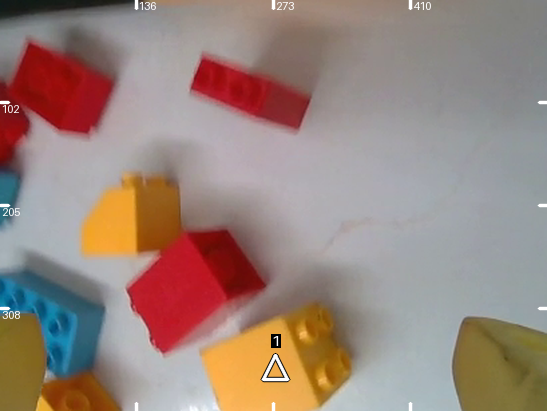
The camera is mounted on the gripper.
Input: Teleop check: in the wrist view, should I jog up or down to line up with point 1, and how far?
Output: Estimate: 7.3 cm down.
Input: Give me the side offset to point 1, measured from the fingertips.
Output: About 0.9 cm right, I think.
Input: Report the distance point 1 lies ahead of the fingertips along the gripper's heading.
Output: 5.8 cm more.
